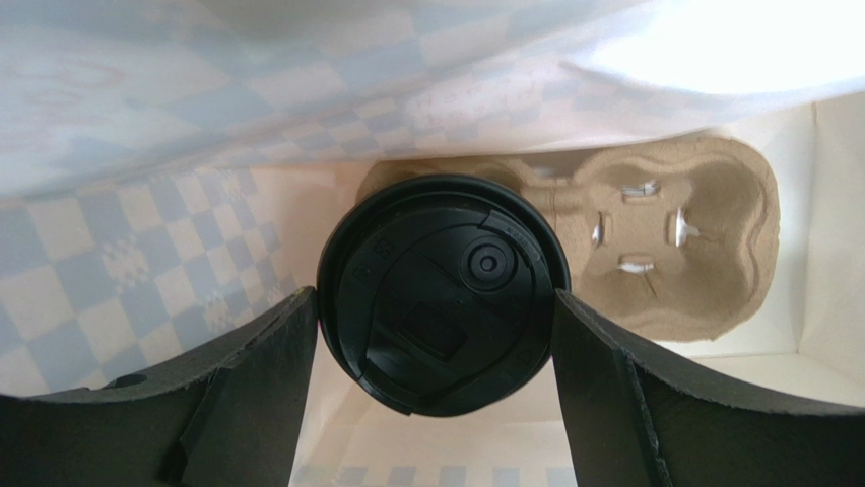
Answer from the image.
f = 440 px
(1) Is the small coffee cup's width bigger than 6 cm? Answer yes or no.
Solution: yes
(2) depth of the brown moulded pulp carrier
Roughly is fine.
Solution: approx. 25 cm
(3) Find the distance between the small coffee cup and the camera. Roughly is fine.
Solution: approx. 14 cm
